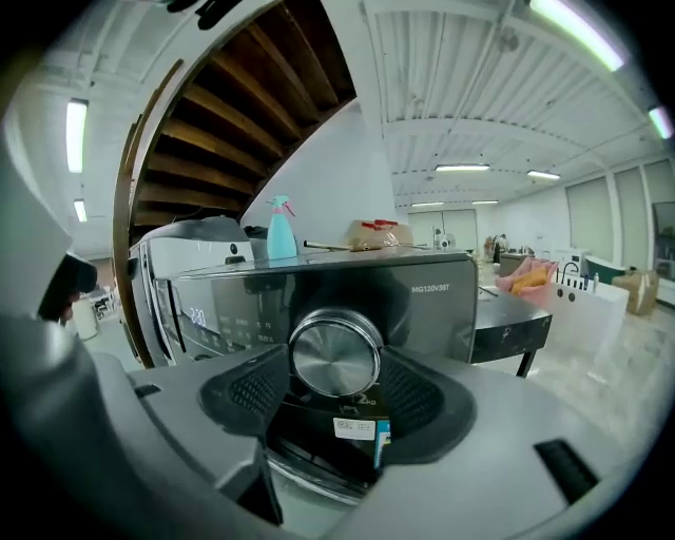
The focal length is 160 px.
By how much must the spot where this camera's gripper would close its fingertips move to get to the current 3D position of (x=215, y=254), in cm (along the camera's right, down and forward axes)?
(-52.8, -10.5, 48.2)

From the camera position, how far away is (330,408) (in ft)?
0.341

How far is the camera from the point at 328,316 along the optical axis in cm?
9.7

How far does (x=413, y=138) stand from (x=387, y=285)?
334.6 centimetres

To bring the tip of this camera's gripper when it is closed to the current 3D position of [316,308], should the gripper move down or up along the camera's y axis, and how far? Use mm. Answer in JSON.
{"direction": "up", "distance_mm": 25}

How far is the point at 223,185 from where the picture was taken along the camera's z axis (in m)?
1.277

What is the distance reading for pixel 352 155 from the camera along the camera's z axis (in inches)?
58.51

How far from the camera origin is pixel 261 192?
5.591 ft

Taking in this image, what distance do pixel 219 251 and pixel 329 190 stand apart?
51.46 inches

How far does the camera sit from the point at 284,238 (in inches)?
16.55

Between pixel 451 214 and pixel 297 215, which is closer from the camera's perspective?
pixel 297 215

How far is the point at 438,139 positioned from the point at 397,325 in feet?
11.631

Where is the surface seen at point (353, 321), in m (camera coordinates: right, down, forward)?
(0.010, 0.034, 0.095)

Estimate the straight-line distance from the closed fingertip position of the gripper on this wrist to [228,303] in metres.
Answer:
0.089

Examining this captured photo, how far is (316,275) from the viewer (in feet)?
0.341

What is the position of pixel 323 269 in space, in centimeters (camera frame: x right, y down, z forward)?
(-1.0, 0.2, 10.4)

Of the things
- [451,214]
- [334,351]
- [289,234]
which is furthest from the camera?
[451,214]

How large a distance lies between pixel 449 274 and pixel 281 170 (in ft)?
6.620

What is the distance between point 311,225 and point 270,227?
1.316 metres

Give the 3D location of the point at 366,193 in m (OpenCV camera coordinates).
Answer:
(0.296, -0.772, 1.571)

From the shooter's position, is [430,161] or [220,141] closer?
[220,141]

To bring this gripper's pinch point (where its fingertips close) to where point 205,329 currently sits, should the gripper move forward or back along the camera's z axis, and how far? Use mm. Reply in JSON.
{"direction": "forward", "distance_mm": 20}

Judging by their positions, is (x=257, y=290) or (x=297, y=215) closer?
(x=257, y=290)

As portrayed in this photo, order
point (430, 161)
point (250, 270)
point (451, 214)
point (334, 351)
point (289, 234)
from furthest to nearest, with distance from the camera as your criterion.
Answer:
point (451, 214) > point (430, 161) > point (289, 234) > point (250, 270) > point (334, 351)

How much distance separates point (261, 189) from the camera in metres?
1.681

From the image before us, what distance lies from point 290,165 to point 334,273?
1.947 m

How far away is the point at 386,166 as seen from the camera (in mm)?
2024
